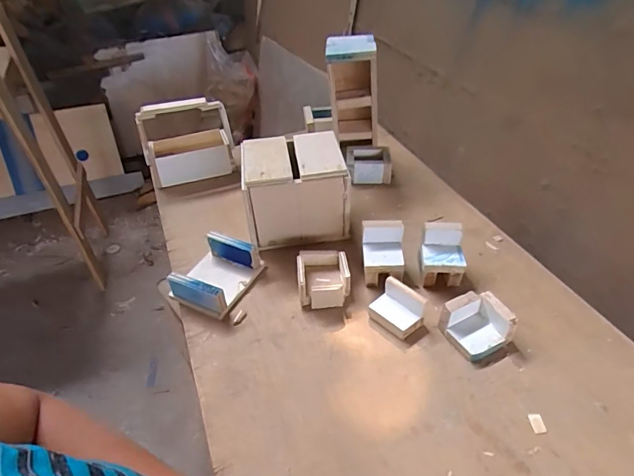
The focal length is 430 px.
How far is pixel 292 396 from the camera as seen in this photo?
0.516m

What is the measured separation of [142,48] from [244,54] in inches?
19.06

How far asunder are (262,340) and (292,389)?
8.4cm

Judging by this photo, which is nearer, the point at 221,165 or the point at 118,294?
the point at 221,165

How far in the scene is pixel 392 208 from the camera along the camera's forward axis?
0.768m

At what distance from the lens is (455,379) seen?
20.57 inches

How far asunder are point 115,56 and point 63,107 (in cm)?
34.0

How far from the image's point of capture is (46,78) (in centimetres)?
186.2

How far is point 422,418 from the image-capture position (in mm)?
486

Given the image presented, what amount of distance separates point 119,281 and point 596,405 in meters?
1.649

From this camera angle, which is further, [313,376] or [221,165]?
[221,165]

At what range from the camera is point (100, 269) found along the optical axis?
1.773 meters

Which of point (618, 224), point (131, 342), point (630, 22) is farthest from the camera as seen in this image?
point (131, 342)

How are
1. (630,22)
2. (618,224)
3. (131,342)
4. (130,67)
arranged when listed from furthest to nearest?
(130,67)
(131,342)
(618,224)
(630,22)

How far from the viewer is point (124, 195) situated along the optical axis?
7.004ft

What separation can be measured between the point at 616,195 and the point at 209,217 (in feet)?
2.357

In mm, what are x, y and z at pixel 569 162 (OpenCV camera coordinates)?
(457, -136, 784)

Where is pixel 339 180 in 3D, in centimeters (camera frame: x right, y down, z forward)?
(3.2, -8.4, 62.6)

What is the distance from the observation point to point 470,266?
0.652 m

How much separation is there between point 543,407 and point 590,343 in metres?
0.125

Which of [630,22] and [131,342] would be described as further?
[131,342]

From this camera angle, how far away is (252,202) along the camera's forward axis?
638mm

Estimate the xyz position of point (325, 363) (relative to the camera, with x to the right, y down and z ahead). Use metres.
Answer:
(0.011, 0.160, 0.548)
